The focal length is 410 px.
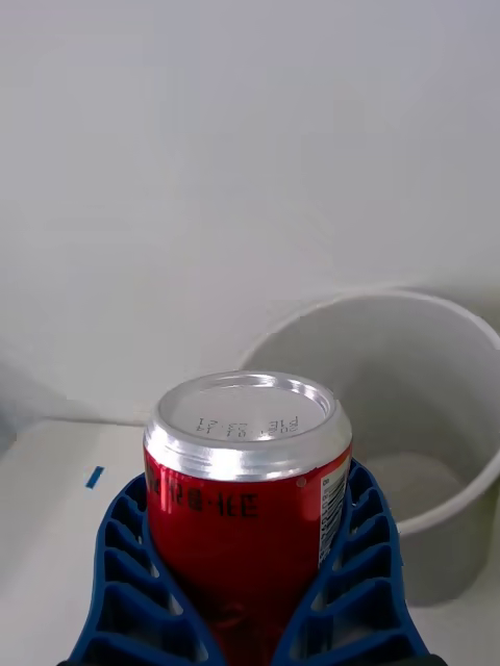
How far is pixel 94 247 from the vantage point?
412 mm

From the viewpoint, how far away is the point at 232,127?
0.287m

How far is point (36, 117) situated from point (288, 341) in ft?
0.932

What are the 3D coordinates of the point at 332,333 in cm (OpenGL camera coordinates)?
(7.9, 0.2, -37.3)

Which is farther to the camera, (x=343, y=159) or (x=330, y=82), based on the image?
(x=343, y=159)

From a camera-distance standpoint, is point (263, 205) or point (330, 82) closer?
point (330, 82)

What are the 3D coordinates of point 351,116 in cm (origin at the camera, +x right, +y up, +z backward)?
(6.7, 13.9, -25.7)

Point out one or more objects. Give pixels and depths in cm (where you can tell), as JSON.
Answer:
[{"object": "can", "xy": [244, 489]}, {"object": "gray bin", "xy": [443, 532], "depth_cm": 22.2}]

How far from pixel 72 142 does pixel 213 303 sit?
0.617ft

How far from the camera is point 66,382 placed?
0.609 m

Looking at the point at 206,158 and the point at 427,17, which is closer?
the point at 427,17

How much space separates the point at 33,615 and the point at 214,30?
0.606m

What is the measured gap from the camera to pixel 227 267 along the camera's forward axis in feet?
1.245

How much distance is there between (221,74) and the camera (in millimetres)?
266

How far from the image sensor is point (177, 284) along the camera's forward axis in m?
0.414

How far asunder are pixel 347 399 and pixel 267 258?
17.2cm

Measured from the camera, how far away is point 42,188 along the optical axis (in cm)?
37.9

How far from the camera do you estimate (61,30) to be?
0.284 metres
